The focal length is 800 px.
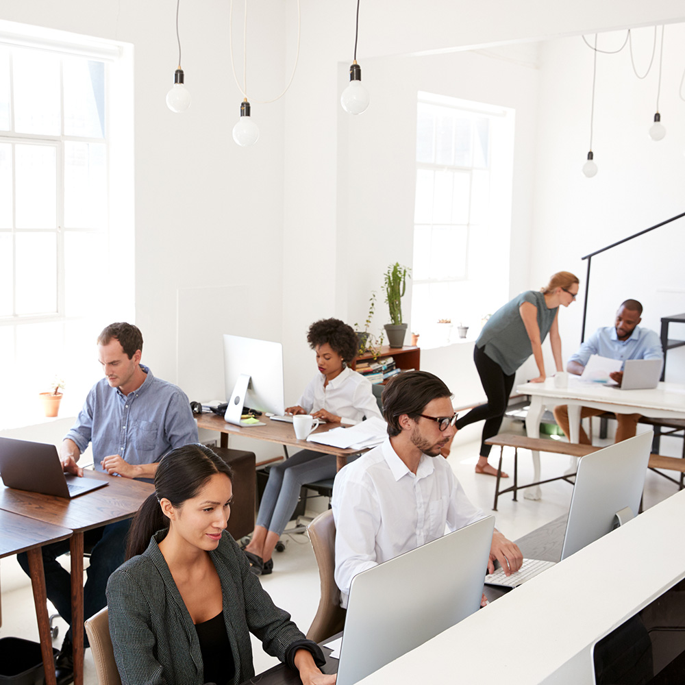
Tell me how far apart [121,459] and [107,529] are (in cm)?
30

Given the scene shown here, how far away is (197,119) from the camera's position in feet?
15.4

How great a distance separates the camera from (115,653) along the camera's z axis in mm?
1781

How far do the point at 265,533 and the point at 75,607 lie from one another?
1.48 meters

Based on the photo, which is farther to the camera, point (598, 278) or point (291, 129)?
point (598, 278)

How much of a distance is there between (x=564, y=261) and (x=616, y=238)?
53 cm

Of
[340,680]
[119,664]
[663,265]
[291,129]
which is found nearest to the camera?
[340,680]

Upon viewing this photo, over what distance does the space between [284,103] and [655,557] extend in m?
4.27

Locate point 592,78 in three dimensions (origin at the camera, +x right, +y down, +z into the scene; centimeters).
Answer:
(223, -236, 712)

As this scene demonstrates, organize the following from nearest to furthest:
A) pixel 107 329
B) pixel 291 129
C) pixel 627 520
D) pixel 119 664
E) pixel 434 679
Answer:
pixel 434 679 < pixel 119 664 < pixel 627 520 < pixel 107 329 < pixel 291 129

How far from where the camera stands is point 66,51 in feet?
13.5

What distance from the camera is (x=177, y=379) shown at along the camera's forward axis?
4742 millimetres

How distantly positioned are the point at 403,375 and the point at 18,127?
8.76 ft

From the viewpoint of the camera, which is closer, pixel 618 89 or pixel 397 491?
pixel 397 491

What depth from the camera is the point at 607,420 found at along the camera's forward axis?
7.27 meters

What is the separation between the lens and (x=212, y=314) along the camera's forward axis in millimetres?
4914

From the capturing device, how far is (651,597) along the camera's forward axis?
54.8 inches

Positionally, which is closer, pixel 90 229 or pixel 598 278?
pixel 90 229

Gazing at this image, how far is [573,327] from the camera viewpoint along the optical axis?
24.4 ft

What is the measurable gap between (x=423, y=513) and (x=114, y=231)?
9.17 feet

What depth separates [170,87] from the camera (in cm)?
452

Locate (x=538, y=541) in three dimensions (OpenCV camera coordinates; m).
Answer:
(0.66, 0.67, 2.68)

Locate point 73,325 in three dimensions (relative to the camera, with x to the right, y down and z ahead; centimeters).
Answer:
(-148, -9, 439)
